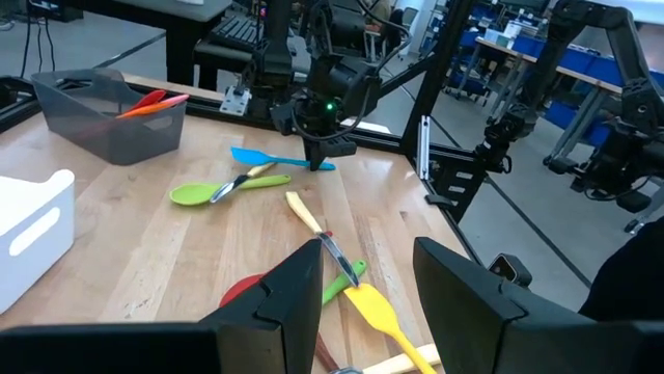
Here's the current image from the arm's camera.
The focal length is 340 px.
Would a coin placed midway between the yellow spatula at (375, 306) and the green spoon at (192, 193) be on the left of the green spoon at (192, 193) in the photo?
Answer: No
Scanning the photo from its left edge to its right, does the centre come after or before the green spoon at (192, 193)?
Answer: After
